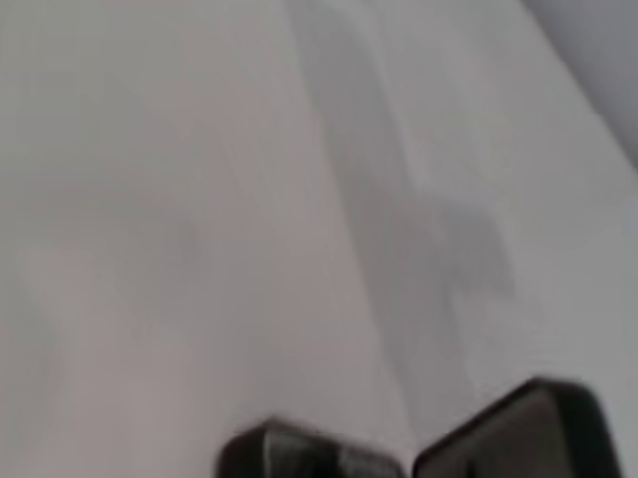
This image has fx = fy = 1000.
Please compute the straight-line distance between the surface at [205, 40] and the surface at [113, 420]. Answer in inches. Reply in plain English.
The distance separating the surface at [205, 40] and the surface at [113, 420] is roughly 5in.
How far off is the surface at [205, 40] from whoever took this picture (inches)? Reply in plain English.
The distance between the camera and the surface at [205, 40] comes out to 12in.
From this vantage point, how far off is the surface at [188, 475] (inches)? Reply in plain English.
From the lens, the surface at [188, 475] is about 9in away.
Find the distance between the surface at [490, 126] and the camera. Answer in inches. Reply in plain English.
The range from the camera to the surface at [490, 126] is 19in.
What's the camera depth reading for the surface at [178, 77] (inches)? Reply in plain English.
The z-distance from the camera to the surface at [178, 77] is 11in.
What's the camera's distance to the surface at [331, 301] (inches)? Reply in plain English.
The distance between the lens and the surface at [331, 301] is 12in.
